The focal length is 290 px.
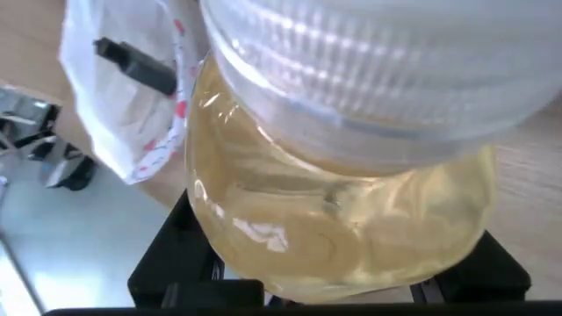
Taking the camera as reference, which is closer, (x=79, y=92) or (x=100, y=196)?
(x=79, y=92)

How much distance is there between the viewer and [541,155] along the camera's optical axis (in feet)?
0.803

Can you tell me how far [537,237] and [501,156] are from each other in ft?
0.232

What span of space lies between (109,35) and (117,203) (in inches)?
56.74

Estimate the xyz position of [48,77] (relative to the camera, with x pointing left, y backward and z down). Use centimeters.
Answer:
(58.5, -72.0, -19.9)

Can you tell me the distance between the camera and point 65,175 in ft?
5.474

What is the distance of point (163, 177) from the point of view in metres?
0.465

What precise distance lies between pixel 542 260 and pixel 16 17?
97.6cm

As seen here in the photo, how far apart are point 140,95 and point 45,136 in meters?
1.580

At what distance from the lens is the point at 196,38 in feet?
1.707

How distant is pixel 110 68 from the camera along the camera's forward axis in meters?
0.507

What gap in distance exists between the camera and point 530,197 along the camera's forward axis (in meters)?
0.241

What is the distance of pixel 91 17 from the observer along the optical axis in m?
0.456

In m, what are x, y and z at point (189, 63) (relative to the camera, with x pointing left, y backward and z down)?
(0.157, -0.495, -0.160)

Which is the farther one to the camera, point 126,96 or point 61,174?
point 61,174

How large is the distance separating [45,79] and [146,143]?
1.450 ft

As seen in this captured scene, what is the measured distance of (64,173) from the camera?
1657mm

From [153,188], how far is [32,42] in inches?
21.02

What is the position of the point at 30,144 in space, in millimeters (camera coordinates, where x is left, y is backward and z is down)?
(1480, -1686, -70)

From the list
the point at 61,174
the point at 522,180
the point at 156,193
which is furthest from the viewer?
the point at 61,174

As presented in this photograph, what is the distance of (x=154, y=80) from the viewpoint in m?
0.519

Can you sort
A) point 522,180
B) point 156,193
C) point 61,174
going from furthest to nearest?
point 61,174, point 156,193, point 522,180
